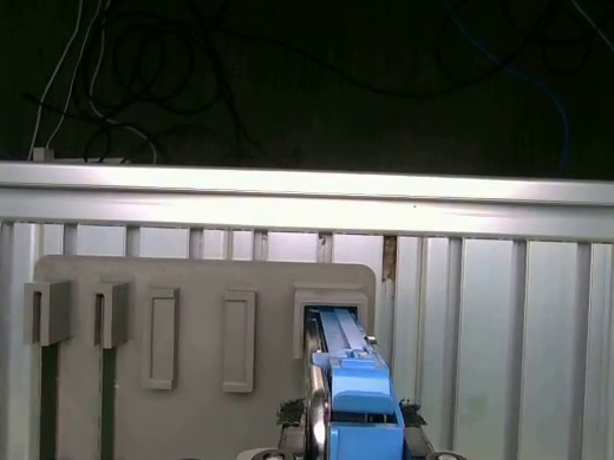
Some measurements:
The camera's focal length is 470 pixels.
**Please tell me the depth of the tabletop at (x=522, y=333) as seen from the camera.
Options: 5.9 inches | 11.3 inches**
11.3 inches

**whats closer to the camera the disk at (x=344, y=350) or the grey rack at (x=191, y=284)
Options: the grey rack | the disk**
the disk

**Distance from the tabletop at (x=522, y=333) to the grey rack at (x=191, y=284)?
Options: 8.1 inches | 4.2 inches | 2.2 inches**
8.1 inches

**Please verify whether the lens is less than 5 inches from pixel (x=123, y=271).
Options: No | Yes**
No

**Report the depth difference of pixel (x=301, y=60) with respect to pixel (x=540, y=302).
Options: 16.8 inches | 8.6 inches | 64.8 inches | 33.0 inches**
33.0 inches

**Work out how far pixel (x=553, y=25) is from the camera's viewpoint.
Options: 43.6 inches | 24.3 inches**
43.6 inches

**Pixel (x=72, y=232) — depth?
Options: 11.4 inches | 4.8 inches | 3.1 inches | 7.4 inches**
11.4 inches

